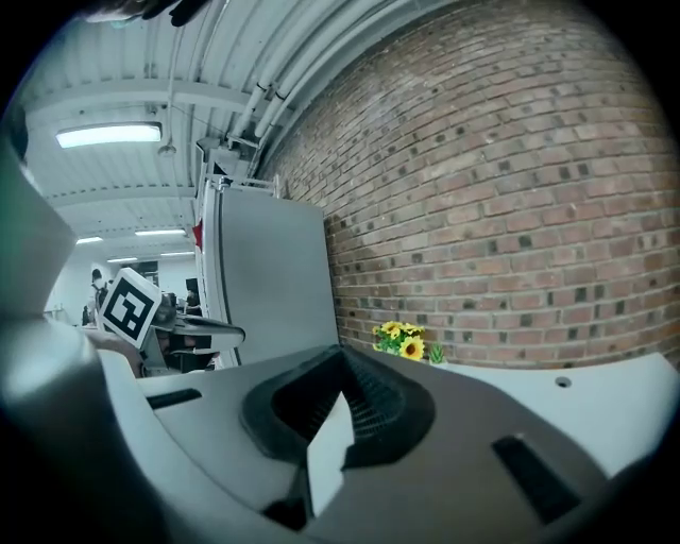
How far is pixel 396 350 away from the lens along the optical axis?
0.494 meters

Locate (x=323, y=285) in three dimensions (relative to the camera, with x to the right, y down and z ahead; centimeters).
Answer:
(-8.6, 8.0, 78.4)

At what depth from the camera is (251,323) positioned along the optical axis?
20.60 inches

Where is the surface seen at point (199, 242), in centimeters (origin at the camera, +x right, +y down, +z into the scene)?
(-63.8, -11.8, 58.1)

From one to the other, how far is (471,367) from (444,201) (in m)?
0.579

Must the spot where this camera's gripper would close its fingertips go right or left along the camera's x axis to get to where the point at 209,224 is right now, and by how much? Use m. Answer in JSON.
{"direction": "left", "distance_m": 0.435}

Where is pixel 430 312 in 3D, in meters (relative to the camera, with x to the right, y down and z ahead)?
(0.328, 0.161, 0.533)

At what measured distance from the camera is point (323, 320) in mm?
759

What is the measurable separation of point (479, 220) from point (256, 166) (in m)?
2.139

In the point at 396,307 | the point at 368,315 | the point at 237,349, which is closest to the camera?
the point at 237,349

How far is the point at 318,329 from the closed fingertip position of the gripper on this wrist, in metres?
0.676

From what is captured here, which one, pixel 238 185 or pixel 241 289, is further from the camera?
pixel 238 185

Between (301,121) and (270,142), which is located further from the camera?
(270,142)

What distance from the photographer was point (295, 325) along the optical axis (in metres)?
0.652

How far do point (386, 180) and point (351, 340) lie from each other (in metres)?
0.811

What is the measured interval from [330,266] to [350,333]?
1.270ft

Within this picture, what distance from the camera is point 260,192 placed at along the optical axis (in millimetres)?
1171

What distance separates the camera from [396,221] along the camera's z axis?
1.976 feet

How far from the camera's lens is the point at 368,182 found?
67.6 centimetres

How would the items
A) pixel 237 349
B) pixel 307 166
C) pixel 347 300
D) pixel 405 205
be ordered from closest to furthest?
pixel 237 349 < pixel 405 205 < pixel 347 300 < pixel 307 166

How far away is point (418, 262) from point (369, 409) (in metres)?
0.563

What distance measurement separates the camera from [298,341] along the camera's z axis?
0.649 meters

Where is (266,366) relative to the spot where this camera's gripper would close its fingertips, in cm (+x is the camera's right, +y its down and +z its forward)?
(-3.3, -0.1, -3.3)

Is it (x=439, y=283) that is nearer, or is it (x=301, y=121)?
(x=439, y=283)

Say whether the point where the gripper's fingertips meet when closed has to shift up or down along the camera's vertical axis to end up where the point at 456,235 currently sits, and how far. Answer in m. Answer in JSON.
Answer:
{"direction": "up", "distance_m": 0.163}

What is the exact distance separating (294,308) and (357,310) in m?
0.312

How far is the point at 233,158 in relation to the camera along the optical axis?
139.9 centimetres
